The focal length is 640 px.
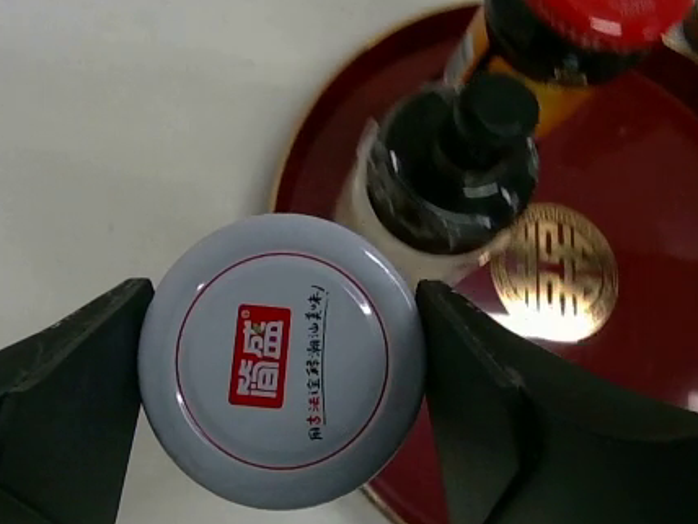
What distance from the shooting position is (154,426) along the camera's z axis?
5.09 inches

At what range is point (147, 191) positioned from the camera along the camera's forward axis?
0.31m

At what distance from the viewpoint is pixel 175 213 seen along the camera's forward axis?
30.7 cm

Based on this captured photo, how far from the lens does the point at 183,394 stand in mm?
127

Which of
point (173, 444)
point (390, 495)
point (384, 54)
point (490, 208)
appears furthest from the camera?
point (384, 54)

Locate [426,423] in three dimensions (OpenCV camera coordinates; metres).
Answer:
(0.035, 0.074, 0.301)

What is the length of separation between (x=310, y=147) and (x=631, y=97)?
0.646 ft

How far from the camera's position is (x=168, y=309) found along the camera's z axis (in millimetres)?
131

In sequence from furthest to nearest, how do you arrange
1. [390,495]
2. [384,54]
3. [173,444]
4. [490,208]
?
[384,54] → [390,495] → [490,208] → [173,444]

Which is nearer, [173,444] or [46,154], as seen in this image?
[173,444]

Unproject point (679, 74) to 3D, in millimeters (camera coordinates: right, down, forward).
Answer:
(190, -108, 371)

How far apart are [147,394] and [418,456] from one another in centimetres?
19.3

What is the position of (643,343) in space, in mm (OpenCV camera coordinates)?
(149, 41, 335)

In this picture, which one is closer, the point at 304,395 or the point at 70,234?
the point at 304,395

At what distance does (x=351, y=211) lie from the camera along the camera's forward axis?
0.26 meters

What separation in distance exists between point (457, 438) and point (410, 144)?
11.9cm

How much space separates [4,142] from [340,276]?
24.5cm

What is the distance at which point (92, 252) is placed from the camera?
29.4cm

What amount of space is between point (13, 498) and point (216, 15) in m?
0.31

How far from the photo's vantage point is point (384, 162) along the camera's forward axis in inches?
8.39

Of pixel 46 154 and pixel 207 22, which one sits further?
pixel 207 22

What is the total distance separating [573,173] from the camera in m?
0.35

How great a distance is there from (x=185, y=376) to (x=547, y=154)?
28.1 centimetres
